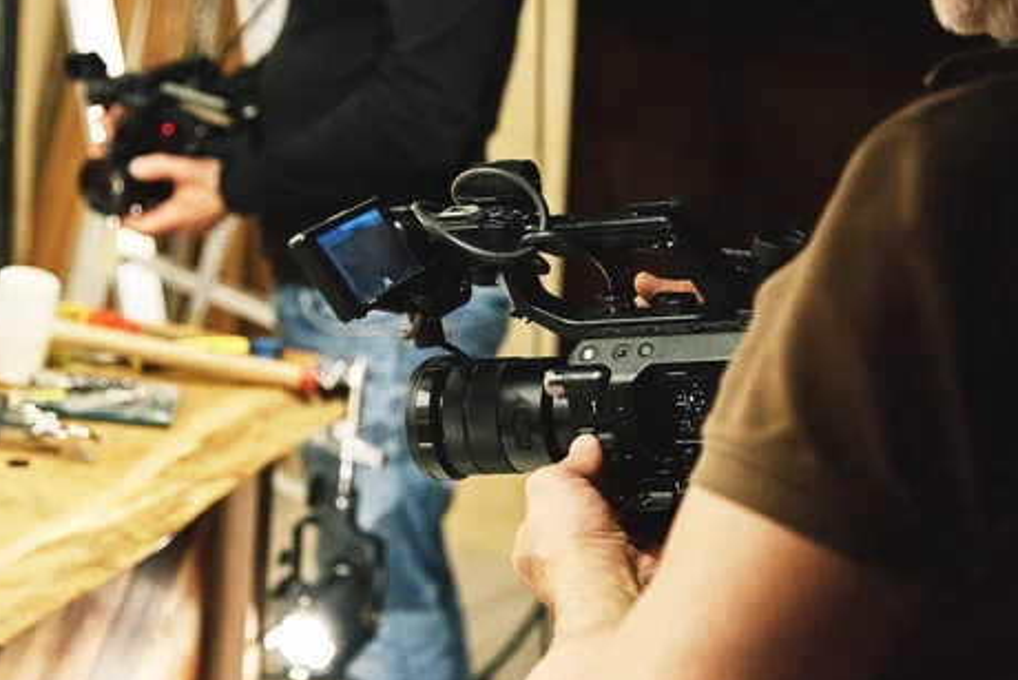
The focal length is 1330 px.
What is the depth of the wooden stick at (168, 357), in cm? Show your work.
Edges: (51, 331), (317, 382)
Physical span ~ 32.9 cm
Span in the image = sqrt((317 - 51)**2 + (382 - 331)**2) = 271 px
Depth = focal length * physical span / span in the image = 1330 * 32.9 / 271 = 161.5 cm
